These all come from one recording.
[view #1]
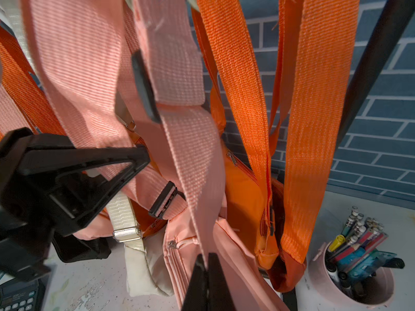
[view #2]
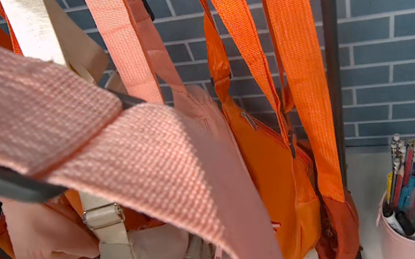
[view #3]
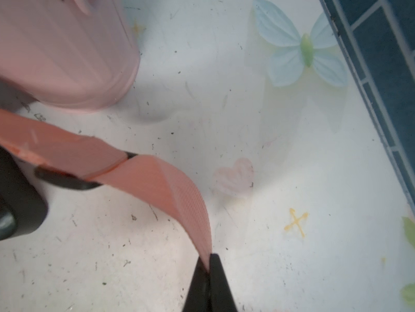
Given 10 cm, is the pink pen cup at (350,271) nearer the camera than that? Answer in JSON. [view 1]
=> {"result": false}
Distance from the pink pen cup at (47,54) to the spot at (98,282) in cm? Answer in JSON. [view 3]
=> {"result_cm": 14.2}
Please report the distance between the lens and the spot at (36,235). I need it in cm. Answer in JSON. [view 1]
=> {"result_cm": 11.8}
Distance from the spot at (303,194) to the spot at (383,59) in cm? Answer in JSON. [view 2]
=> {"result_cm": 28.9}
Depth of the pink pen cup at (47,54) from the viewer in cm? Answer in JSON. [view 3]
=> {"result_cm": 8.0}
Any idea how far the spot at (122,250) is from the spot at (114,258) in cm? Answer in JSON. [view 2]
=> {"result_cm": 1.2}
